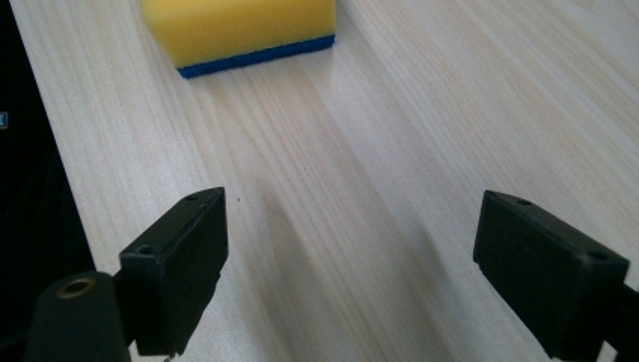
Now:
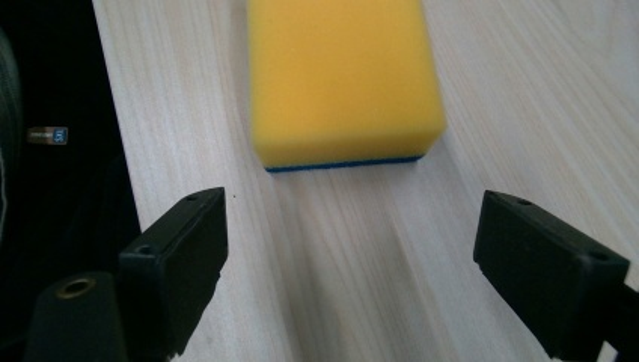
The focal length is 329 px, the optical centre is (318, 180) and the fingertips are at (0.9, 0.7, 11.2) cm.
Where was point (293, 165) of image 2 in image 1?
[203, 61]
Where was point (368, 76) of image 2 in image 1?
out of view
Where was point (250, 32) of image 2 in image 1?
out of view
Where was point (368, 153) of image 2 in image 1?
[273, 32]
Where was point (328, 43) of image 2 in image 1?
out of view
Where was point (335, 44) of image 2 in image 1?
out of view
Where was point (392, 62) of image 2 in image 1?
out of view
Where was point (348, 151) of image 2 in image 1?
[251, 30]
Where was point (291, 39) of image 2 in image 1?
out of view
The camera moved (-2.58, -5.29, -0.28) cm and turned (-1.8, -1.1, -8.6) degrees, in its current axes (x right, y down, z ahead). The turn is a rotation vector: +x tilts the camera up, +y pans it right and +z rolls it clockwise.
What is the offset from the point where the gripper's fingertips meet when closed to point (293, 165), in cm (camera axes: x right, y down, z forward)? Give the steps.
Same point in image 1: (203, 61)
Lens distortion: small
Corrected for the turn = (203, 61) rotated by (1.8, 1.1, 8.6) degrees = (229, 34)
Disparity in y = 34 - 165 = -131 px
Pixels from centre = 34 - 180 = -146 px
Depth = (focal length · move down - pixels from centre · move ahead) / disparity = (329 · (-5.29) - (-146) · (-0.28)) / (-131) = (-1740.41 - 40.88) / (-131) = -1781.29 / (-131) = 13.6 cm
Right of the camera = (x - centre x) · depth / focal length = (293 - 318) · 13.6 / 329 = -1.0 cm
Down from the camera = (y - centre y) · depth / focal length = (165 - 180) · 13.6 / 329 = -0.6 cm
From the fingertips = (right, down, depth) - fingertips = (-1.0, -0.6, 13.6) - (0.9, 0.7, 11.2) = (-1.9, -1.3, 2.4) cm
Would closing now pinch that exact spot? no
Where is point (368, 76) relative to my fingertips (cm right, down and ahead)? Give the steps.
Same point in image 1: out of view, so can't triangulate
Estimated depth ≈ 11.9 cm
Right of the camera = (x - centre x) · depth / focal length = (368 - 318) · 11.9 / 329 = 1.8 cm
Down from the camera = (y - centre y) · depth / focal length = (76 - 180) · 11.9 / 329 = -3.8 cm
From the fingertips = (right, down, depth) - fingertips = (1.8, -3.8, 11.9) - (0.9, 0.7, 11.2) = (0.9, -4.5, 0.7) cm
Would closing now pinch that exact spot? no
